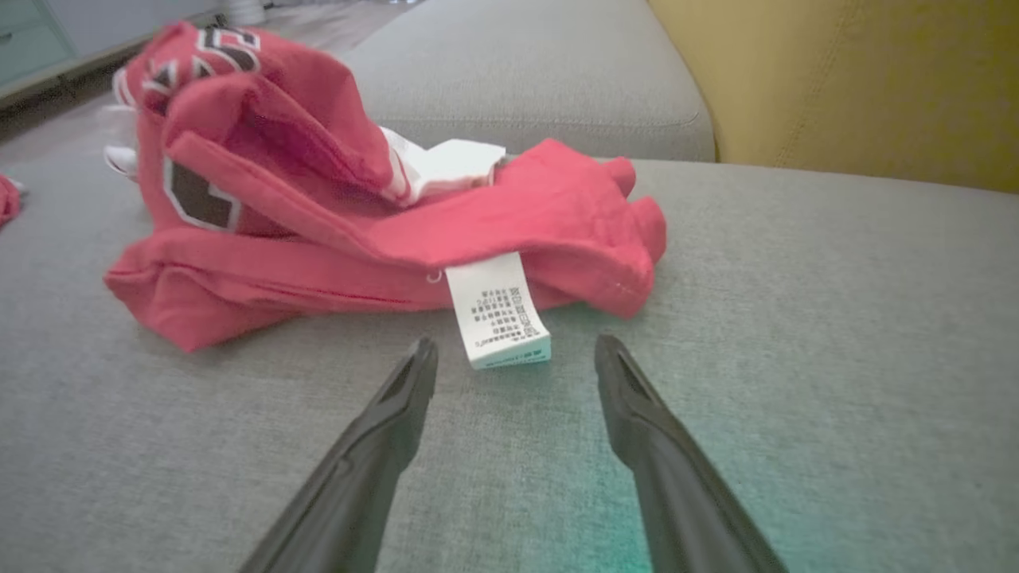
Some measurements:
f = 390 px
Okay, and how long is the white label?
Options: 9 mm | 35 mm | 23 mm | 15 mm
=> 35 mm
the white label how wide
Options: 12 mm | 25 mm
=> 25 mm
Need depth of the garment located at column 298, row 231 from the camera.
Options: 128 mm | 51 mm | 81 mm
=> 128 mm
